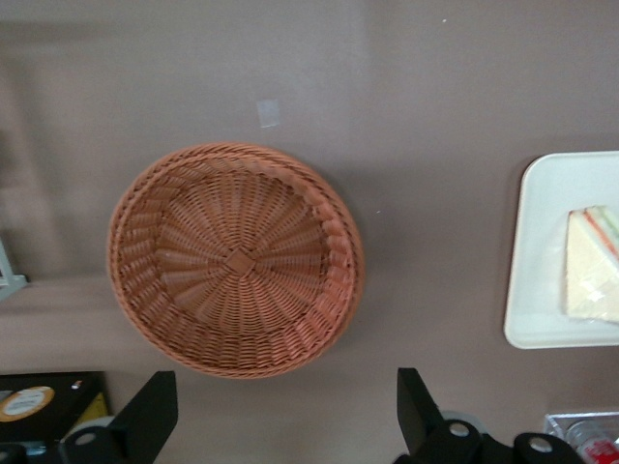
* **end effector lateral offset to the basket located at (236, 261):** left: 8 centimetres
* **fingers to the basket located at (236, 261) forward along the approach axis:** 32 centimetres
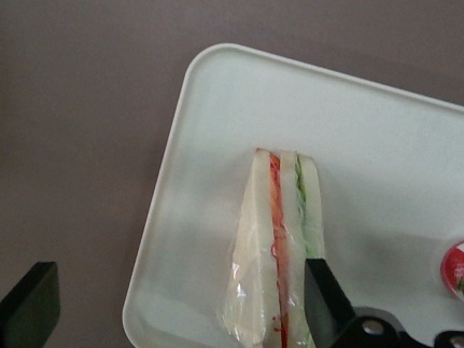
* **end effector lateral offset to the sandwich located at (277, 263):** right: 5 centimetres
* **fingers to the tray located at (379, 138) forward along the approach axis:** 16 centimetres
